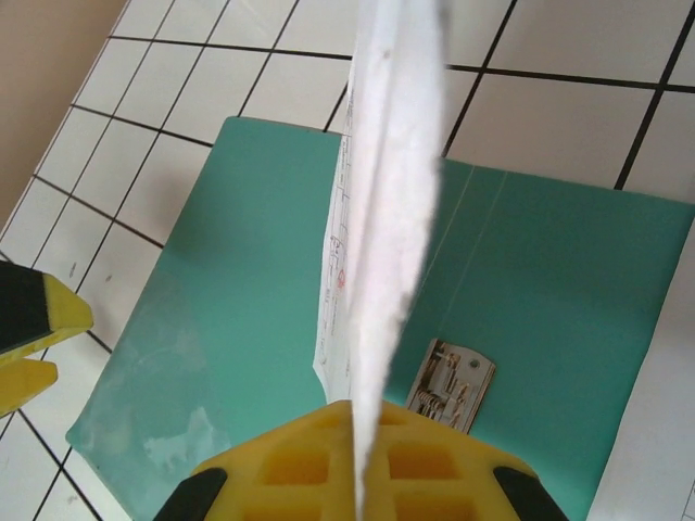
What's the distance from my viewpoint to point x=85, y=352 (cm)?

38.3cm

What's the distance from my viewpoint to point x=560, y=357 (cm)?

20.8cm

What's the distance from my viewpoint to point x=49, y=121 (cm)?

55.3cm

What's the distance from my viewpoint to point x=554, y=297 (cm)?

21.7cm

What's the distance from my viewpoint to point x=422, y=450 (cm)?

7.0cm

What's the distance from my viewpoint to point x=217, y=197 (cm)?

35.9cm

